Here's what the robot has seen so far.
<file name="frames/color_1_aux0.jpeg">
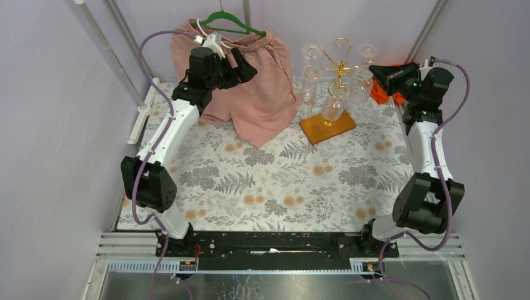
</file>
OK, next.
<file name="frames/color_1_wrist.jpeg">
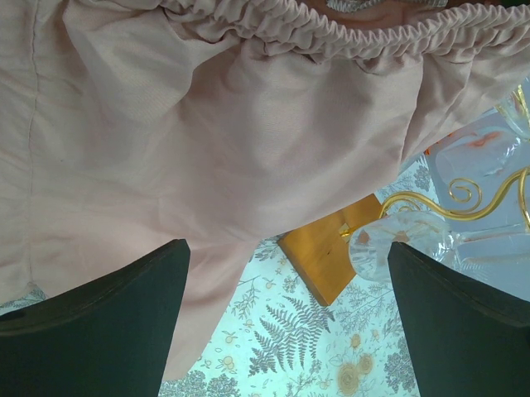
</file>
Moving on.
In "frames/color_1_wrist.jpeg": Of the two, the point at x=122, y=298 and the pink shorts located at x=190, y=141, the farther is the pink shorts located at x=190, y=141.
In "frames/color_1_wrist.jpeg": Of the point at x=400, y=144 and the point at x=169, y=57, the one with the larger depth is the point at x=400, y=144.
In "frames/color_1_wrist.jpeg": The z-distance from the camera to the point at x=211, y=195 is 29 centimetres.
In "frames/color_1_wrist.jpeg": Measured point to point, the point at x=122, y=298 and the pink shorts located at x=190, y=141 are 14 centimetres apart.
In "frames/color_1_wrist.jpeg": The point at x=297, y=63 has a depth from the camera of 14 centimetres.
